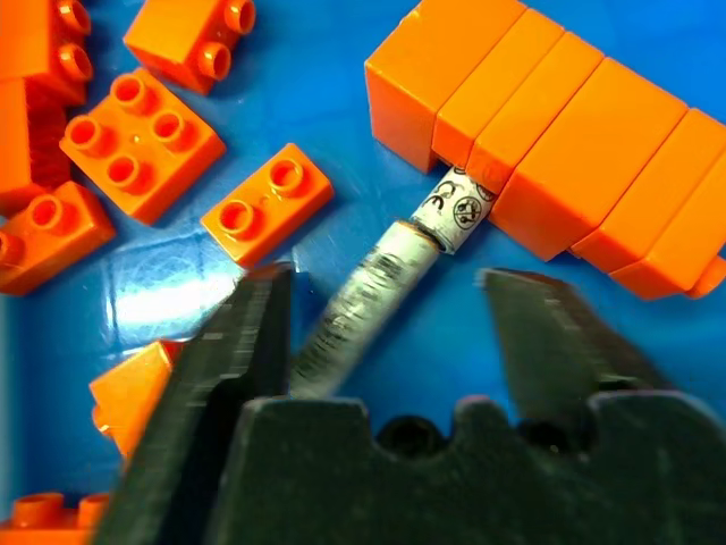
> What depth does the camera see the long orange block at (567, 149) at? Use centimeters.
9 cm.
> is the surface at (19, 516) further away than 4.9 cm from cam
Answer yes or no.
Yes.
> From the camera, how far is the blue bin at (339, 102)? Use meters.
0.13 m.
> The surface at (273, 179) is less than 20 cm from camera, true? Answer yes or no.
Yes.
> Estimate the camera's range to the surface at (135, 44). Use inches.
5 in.
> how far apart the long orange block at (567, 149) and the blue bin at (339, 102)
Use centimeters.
7 cm.
